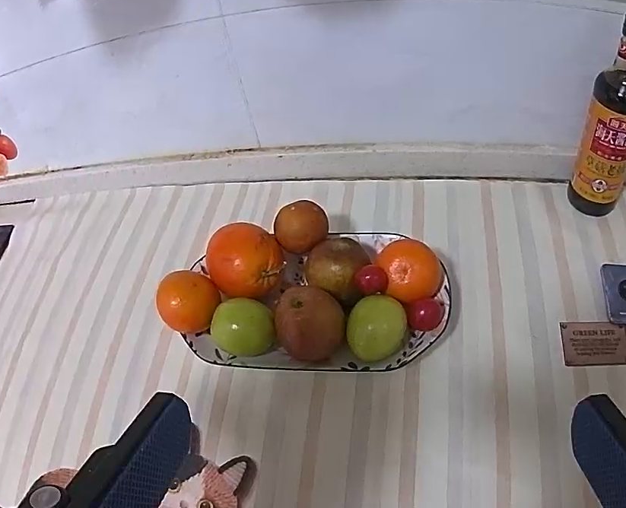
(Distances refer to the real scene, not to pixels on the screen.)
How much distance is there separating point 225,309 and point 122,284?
0.202m

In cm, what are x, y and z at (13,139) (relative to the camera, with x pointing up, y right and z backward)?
(18.0, -48.3, -62.4)

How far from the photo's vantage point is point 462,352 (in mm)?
420

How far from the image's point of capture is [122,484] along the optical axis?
0.269ft

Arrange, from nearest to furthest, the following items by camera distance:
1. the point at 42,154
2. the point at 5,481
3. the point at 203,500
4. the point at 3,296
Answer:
the point at 203,500 < the point at 5,481 < the point at 3,296 < the point at 42,154

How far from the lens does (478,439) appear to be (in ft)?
1.199

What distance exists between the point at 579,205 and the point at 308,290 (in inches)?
13.35

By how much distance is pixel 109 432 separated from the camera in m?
0.430

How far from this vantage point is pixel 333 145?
0.571 meters

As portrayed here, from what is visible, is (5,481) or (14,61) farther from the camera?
(14,61)

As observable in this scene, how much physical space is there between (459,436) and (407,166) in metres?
0.328

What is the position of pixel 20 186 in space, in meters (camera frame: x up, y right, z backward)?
(0.115, -0.508, -0.691)

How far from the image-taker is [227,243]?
1.473 feet

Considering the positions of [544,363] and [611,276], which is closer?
[544,363]

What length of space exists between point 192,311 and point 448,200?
1.041ft

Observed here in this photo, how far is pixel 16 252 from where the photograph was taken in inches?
24.98

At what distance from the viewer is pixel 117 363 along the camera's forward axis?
0.480 m

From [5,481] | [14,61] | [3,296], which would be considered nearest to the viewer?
[5,481]

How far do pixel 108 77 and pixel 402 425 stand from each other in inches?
20.40

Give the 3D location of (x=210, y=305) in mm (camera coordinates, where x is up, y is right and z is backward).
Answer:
(-48, -98, -440)

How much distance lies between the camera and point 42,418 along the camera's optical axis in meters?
0.452

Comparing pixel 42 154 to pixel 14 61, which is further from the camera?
pixel 42 154

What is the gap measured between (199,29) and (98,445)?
17.60 inches
